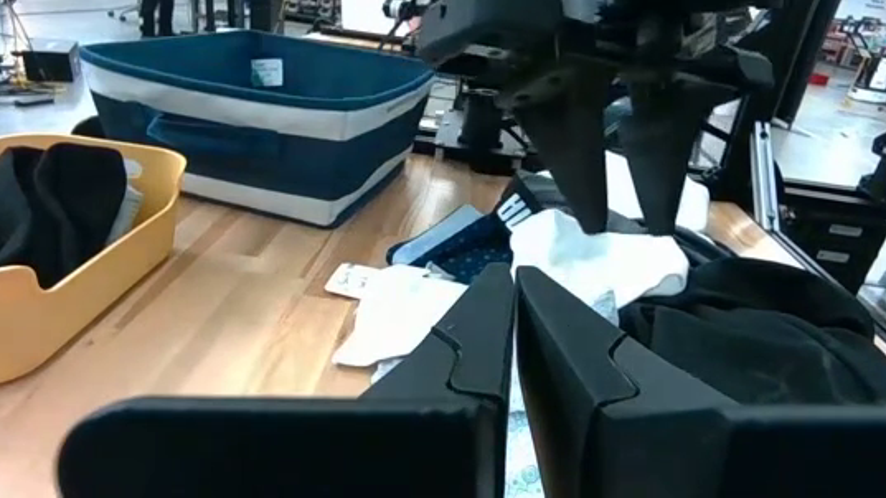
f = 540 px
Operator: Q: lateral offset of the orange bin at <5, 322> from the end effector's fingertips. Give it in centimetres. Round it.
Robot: left: 26
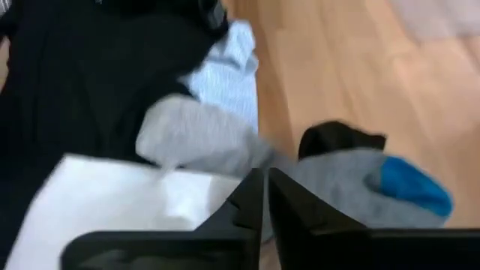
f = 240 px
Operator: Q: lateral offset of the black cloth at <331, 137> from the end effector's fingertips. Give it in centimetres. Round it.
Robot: right: 6
